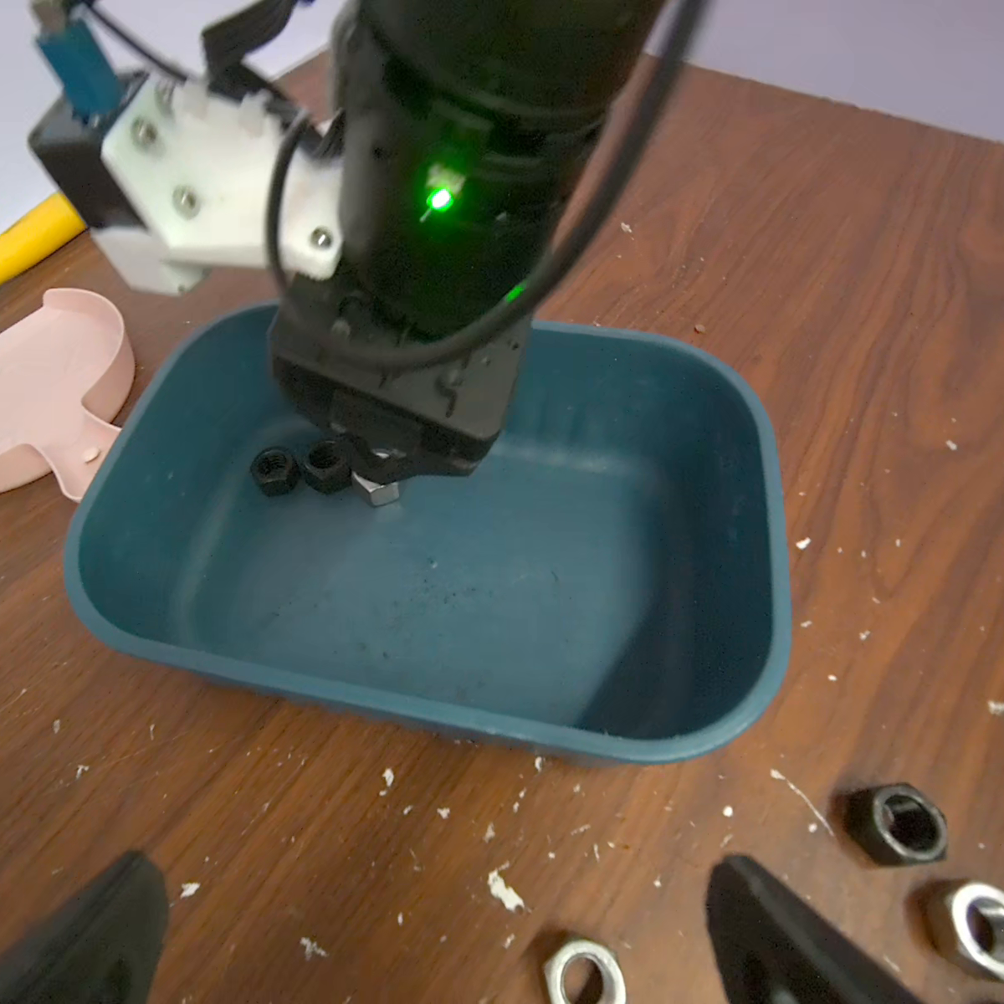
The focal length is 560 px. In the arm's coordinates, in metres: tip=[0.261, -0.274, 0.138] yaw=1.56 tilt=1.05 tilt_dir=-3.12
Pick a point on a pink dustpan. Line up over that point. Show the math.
Pink dustpan: at (10, 416)
Going straight down, the gripper lands at: (447, 905)
Error right in the image ≈ -0.247 m
Error up in the image ≈ 0.226 m
Image right, in the arm's axes = (cos(yaw), sin(yaw)) = (cos(1.56), sin(1.56)) = (0.011, 1.000)
Image up, in the arm's axes = (-sin(yaw), cos(yaw)) = (-1.000, 0.011)
Move = error right · image right + error up · image up = -0.247 · (0.011, 1.000) + 0.226 · (-1.000, 0.011) = (-0.229, -0.245) m
New position = tip + move = (0.261, -0.274) + (-0.229, -0.245) = (0.032, -0.519) m
Distance to move = √((-0.229)² + (-0.245)²) = 0.335 m
Already lined up (within 0.02 m)? 0.335 ≥ 0.02, so no
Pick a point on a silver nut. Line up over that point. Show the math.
Silver nut: at (980, 925)
Going straight down, the gripper lands at: (447, 905)
Error right in the image ≈ 0.176 m
Error up in the image ≈ -0.007 m
Image right, in the arm's axes = (cos(yaw), sin(yaw)) = (cos(1.56), sin(1.56)) = (0.011, 1.000)
Image up, in the arm's axes = (-sin(yaw), cos(yaw)) = (-1.000, 0.011)
Move = error right · image right + error up · image up = 0.176 · (0.011, 1.000) + (-0.007) · (-1.000, 0.011) = (0.009, 0.176) m
New position = tip + move = (0.261, -0.274) + (0.009, 0.176) = (0.270, -0.098) m
Distance to move = √(0.009² + 0.176²) = 0.176 m
Already lined up (within 0.02 m)? 0.176 ≥ 0.02, so no
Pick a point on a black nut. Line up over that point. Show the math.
Black nut: at (897, 827)
Going straight down, the gripper lands at: (447, 905)
Error right in the image ≈ 0.160 m
Error up in the image ≈ 0.021 m
Image right, in the arm's axes = (cos(yaw), sin(yaw)) = (cos(1.56), sin(1.56)) = (0.011, 1.000)
Image up, in the arm's axes = (-sin(yaw), cos(yaw)) = (-1.000, 0.011)
Move = error right · image right + error up · image up = 0.160 · (0.011, 1.000) + 0.021 · (-1.000, 0.011) = (-0.019, 0.160) m
New position = tip + move = (0.261, -0.274) + (-0.019, 0.160) = (0.242, -0.114) m
Distance to move = √((-0.019)² + 0.160²) = 0.161 m
Already lined up (within 0.02 m)? 0.161 ≥ 0.02, so no
